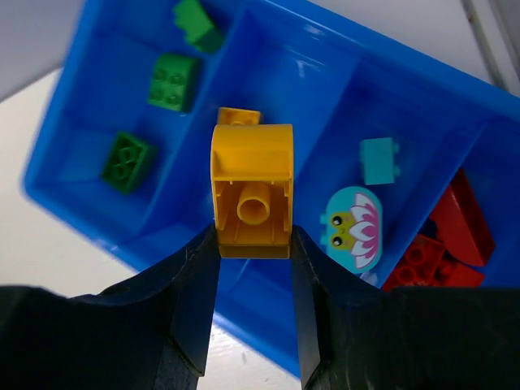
need width of the green brick at (x=175, y=72)
Give it in mm. Just the number.
Answer: 35
Determine the physical width of the small light blue brick at (x=378, y=150). Give it in mm. Just the number.
Answer: 21
closer to camera: the small light blue brick at (x=378, y=150) or the blue bin at (x=293, y=61)?
Answer: small light blue brick
How far into the scene is the green brick at (x=175, y=72), counting from the camera in mm? Just the number.
Answer: 260
How long is it, the small light blue brick at (x=378, y=150) in mm? Just the number.
Answer: 31
